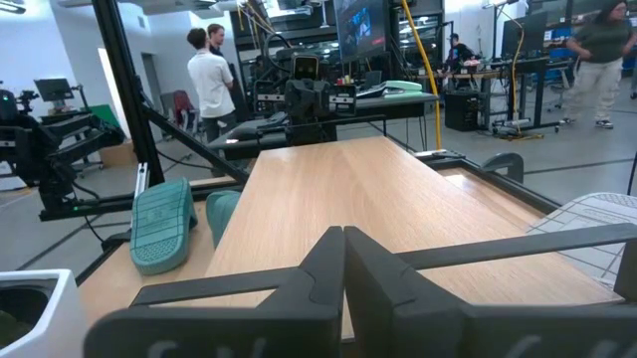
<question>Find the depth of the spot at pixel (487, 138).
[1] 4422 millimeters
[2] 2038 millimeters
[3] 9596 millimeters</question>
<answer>1</answer>
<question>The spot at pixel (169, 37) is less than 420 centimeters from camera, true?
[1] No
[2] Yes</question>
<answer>1</answer>
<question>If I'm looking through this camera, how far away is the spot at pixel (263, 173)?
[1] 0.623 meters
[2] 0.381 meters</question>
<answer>2</answer>
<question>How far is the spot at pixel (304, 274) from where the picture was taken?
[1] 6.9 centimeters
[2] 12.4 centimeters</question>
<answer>1</answer>
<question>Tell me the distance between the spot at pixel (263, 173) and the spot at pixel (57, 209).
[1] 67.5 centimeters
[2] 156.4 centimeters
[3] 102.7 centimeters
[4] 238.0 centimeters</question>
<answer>1</answer>
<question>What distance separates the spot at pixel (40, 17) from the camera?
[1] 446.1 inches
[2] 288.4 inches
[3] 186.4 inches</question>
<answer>3</answer>
